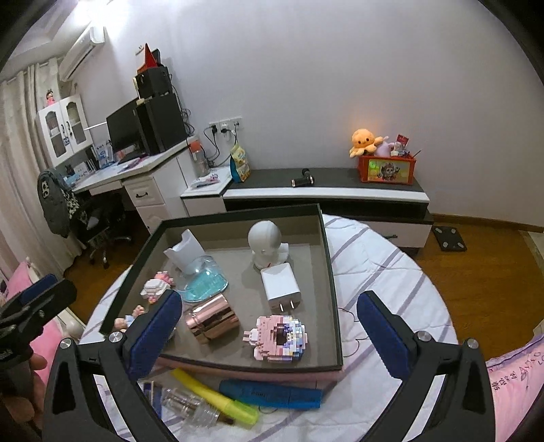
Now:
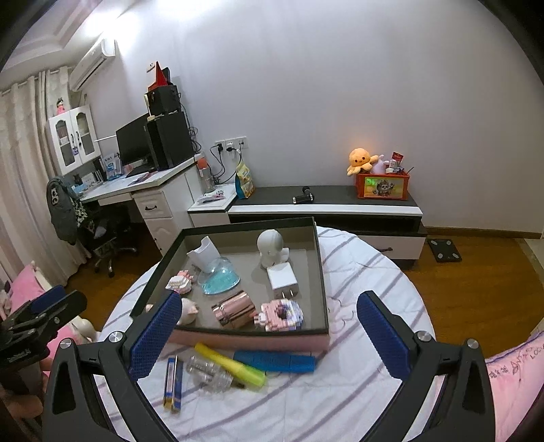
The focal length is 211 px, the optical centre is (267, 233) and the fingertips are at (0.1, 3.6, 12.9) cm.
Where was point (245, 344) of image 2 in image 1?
[234, 374]
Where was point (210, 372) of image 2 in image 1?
[192, 405]
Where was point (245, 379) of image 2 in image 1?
[233, 416]
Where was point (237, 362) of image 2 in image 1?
[223, 397]
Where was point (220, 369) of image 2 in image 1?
[203, 402]
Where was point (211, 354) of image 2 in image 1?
[192, 384]
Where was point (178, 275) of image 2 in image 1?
[155, 279]
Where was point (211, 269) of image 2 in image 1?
[194, 270]
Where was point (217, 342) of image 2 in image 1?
[199, 369]
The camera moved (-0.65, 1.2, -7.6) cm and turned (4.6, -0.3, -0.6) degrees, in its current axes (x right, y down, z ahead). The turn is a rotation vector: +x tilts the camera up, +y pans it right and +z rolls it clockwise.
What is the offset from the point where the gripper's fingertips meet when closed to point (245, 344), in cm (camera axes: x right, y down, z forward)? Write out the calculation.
Match in image 1: (234, 374)
Lens distortion: too large to triangulate
Depth by eye: about 22.7 cm
Right of the camera: about -2.6 cm
Down from the camera: about 13.3 cm
From the fingertips = (right, down, depth) - fingertips = (-2.6, 13.3, 22.7) - (0.1, 3.6, 12.9) = (-2.7, 9.7, 9.8) cm
Between the fingers? no
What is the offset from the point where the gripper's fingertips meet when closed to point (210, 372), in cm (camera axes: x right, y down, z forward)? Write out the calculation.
Match in image 1: (192, 405)
Lens distortion: too large to triangulate
Depth by eye: about 20.5 cm
Right of the camera: about -6.9 cm
Down from the camera: about 16.7 cm
From the fingertips = (right, down, depth) - fingertips = (-6.9, 16.7, 20.5) - (0.1, 3.6, 12.9) = (-7.0, 13.1, 7.6) cm
Between the fingers? no
